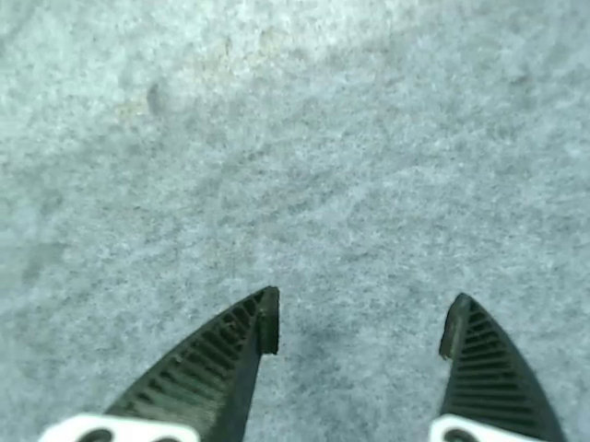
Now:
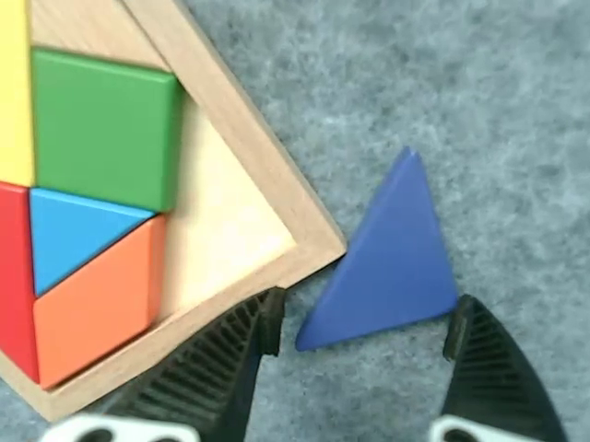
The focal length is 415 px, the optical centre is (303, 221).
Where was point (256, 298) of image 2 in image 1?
on the gripper
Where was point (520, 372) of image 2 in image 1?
on the gripper
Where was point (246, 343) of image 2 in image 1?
on the gripper
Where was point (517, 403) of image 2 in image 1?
on the gripper
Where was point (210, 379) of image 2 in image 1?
on the gripper
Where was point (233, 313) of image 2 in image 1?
on the gripper
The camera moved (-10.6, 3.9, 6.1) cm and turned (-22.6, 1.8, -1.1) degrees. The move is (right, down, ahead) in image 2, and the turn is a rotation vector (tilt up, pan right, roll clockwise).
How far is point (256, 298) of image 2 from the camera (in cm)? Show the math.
In image 1: it moves with the camera, so can't triangulate
Depth by eye: about 10.9 cm
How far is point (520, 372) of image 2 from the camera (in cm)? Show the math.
In image 1: it moves with the camera, so can't triangulate
Depth by eye: about 8.8 cm
